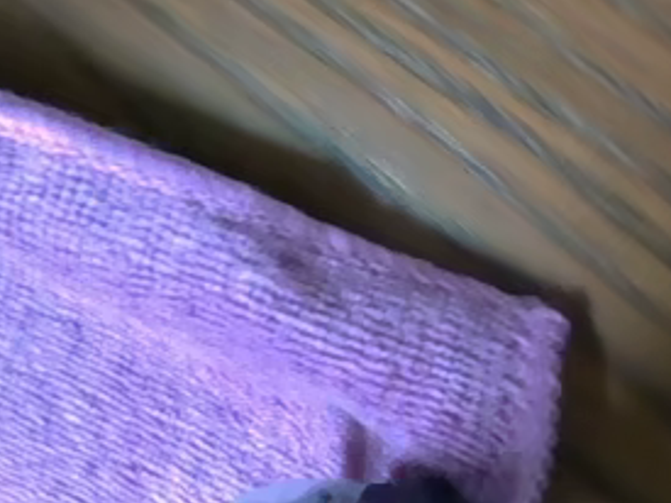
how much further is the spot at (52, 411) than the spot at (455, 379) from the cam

2.2 cm

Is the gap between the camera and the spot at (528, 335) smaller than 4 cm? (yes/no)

No

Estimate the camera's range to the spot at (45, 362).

11.2 cm

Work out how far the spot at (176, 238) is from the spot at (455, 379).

3.8 cm

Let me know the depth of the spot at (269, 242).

9.6 cm

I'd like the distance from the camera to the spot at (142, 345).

10.7 cm

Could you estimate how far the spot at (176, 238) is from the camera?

9.9 cm

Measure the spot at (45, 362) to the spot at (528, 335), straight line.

6.6 cm

